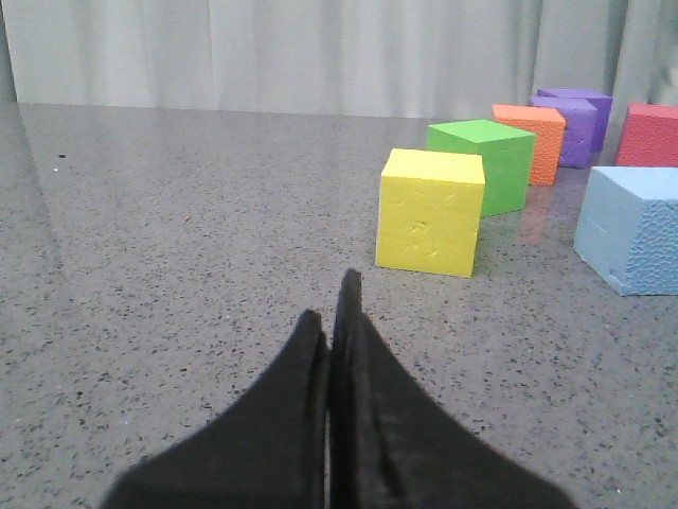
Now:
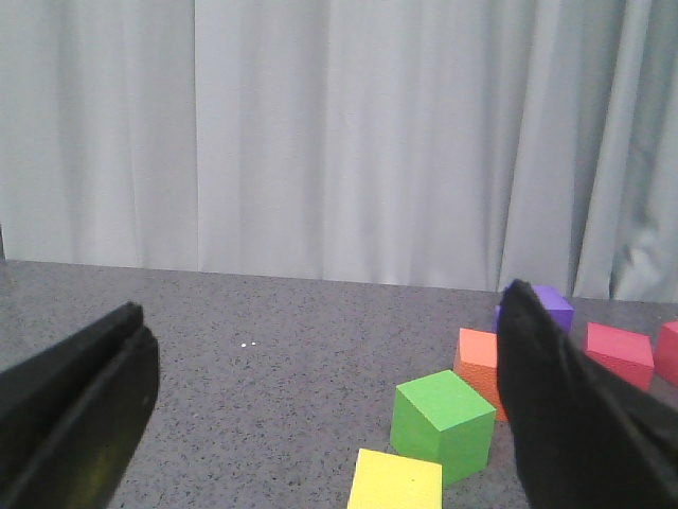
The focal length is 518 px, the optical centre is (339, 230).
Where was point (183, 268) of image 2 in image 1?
[199, 109]
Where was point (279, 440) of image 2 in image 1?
[306, 195]
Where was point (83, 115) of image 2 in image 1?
out of view
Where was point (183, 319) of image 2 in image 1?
[202, 135]
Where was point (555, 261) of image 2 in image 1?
[589, 79]
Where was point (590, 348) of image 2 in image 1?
[633, 113]
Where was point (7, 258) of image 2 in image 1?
[20, 101]
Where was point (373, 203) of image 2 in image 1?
[395, 21]
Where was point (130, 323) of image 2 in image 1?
on the gripper
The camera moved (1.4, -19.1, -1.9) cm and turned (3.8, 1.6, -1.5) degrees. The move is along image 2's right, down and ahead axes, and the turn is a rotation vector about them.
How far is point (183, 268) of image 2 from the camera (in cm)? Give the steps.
Match in image 1: (199, 109)
Lens distortion: small
Corrected for the turn = (199, 109) rotated by (-3.8, -1.6, 1.5) degrees = (188, 140)
Disparity in y = 140 - 268 = -128 px
Pixels from centre = 140 - 230 = -90 px
Depth = (focal length × move down - pixels from centre × move ahead) / disparity = (518 × (-19.1) - (-90) × (-1.9)) / (-128) = (-9893.8 - 171) / (-128) = -10064.8 / (-128) = 78.6 cm
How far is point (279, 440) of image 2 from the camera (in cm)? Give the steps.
Match in image 1: (306, 195)
Lens distortion: small
Corrected for the turn = (306, 195) rotated by (-3.8, -1.6, 1.5) degrees = (292, 228)
Disparity in y = 228 - 440 = -212 px
Pixels from centre = 228 - 230 = -2 px
Depth = (focal length × move down - pixels from centre × move ahead) / disparity = (518 × (-19.1) - (-2) × (-1.9)) / (-212) = (-9893.8 - 3.8) / (-212) = -9897.6 / (-212) = 46.7 cm
